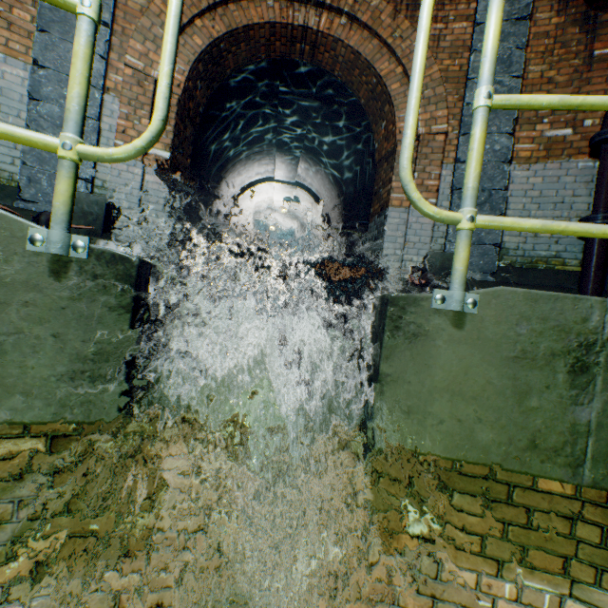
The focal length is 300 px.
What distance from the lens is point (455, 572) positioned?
1484 millimetres

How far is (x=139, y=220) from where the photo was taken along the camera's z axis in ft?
13.7

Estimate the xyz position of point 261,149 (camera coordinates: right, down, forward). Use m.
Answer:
(-1.36, -4.95, 9.75)

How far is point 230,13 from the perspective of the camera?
4.39m

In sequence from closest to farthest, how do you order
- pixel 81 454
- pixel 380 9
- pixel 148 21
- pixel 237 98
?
pixel 81 454
pixel 148 21
pixel 380 9
pixel 237 98

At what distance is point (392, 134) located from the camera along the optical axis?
4762 millimetres

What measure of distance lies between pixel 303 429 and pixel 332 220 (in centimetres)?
1136

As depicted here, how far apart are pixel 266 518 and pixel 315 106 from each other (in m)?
8.21

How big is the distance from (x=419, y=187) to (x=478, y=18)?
243cm

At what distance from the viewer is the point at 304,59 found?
5.26 m

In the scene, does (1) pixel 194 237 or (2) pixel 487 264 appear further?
(1) pixel 194 237

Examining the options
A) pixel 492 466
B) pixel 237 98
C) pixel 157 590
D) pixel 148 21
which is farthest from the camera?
pixel 237 98

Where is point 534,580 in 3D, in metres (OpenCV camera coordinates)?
(1.08, 1.30, 1.42)

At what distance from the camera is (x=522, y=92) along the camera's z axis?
167 inches

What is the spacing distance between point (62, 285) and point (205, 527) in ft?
4.25

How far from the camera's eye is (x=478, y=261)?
416 cm

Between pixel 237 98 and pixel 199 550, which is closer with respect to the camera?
pixel 199 550

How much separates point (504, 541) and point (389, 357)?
1136 millimetres

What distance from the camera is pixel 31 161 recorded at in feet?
11.4

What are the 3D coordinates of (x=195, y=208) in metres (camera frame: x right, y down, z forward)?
(-2.93, -2.57, 8.18)

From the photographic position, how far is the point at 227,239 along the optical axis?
46.5ft

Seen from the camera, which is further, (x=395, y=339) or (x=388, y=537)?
(x=388, y=537)

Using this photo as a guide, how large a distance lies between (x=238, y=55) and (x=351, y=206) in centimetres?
544
